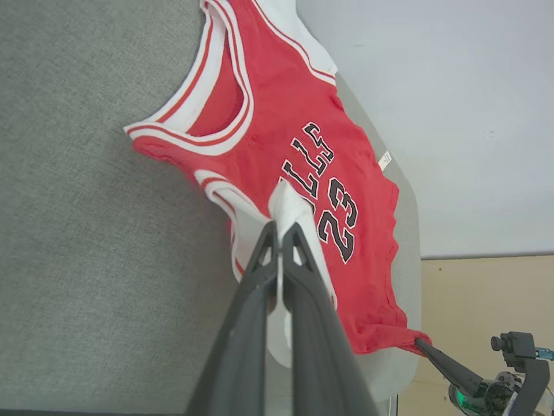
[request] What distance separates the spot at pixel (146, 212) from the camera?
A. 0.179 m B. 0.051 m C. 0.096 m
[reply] A. 0.179 m
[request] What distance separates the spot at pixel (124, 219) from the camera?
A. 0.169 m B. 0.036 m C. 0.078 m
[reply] A. 0.169 m
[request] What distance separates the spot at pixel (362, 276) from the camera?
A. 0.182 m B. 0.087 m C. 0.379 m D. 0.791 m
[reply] C. 0.379 m
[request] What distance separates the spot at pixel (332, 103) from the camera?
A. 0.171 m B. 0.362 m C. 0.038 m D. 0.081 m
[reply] B. 0.362 m
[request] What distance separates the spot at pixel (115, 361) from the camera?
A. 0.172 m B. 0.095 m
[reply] A. 0.172 m
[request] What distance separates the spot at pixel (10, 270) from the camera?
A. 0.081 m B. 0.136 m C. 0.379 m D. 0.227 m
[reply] B. 0.136 m
